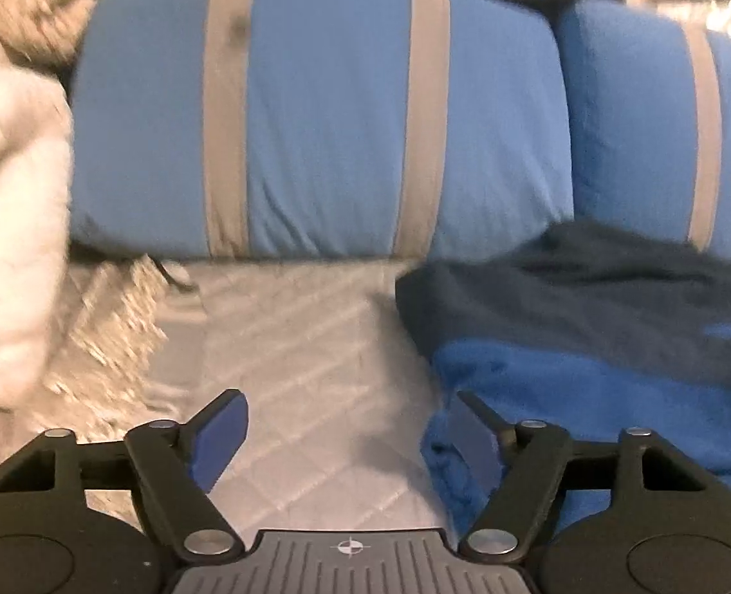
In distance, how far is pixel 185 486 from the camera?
7.3cm

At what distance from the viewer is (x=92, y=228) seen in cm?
43.2

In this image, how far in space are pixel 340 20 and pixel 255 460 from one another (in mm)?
411

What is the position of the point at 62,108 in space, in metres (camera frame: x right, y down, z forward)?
(-0.306, -0.191, 0.382)

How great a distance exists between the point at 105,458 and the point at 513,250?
1.600 feet

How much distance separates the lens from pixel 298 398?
0.363 m

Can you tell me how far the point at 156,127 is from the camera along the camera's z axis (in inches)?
16.28

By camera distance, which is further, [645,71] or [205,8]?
[645,71]

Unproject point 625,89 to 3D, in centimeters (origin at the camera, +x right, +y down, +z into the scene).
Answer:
(30.9, -24.2, 46.1)

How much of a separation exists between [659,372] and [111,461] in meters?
0.369

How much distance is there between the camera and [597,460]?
8.6 cm

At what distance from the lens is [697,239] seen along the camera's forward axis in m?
0.508

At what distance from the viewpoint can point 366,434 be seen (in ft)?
1.099

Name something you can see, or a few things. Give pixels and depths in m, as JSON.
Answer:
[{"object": "gray quilted bed", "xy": [316, 351], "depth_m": 0.410}]

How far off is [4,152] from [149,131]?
0.149 m

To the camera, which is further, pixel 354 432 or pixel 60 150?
pixel 60 150

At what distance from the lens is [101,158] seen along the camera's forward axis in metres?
0.409
